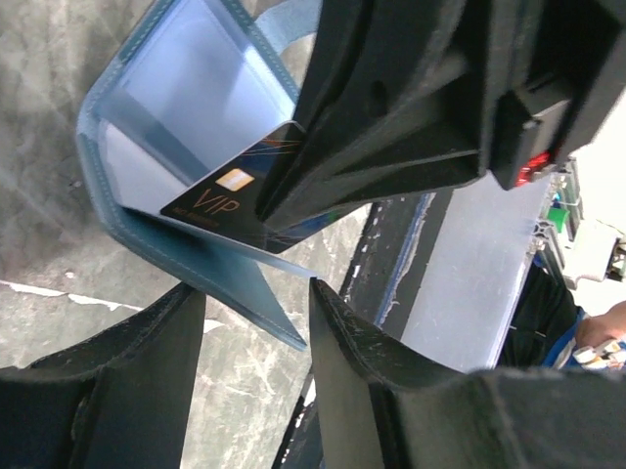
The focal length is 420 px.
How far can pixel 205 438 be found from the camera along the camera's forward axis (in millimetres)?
242

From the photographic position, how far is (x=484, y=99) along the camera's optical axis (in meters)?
0.10

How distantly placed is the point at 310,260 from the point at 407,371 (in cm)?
20.9

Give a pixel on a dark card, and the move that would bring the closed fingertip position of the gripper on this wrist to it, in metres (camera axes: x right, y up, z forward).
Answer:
(227, 200), offset (-0.009, 0.030, -0.005)

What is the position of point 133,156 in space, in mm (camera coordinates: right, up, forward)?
(-70, 30, 159)

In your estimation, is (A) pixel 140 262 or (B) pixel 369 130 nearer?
(B) pixel 369 130

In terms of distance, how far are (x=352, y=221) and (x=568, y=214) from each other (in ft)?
2.42

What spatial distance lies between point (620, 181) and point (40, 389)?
2433 mm

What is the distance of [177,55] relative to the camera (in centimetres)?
16.9

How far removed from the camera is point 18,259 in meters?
0.14

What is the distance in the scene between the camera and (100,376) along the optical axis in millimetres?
60

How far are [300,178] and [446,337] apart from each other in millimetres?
439

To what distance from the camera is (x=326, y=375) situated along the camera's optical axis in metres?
0.10

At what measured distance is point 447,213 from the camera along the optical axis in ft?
1.41

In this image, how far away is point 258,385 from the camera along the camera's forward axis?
0.27 meters

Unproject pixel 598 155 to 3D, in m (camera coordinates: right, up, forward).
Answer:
(1.157, 0.321, 1.824)

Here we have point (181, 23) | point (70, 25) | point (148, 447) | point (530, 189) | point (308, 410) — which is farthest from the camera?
point (530, 189)

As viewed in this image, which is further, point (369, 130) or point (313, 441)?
point (313, 441)
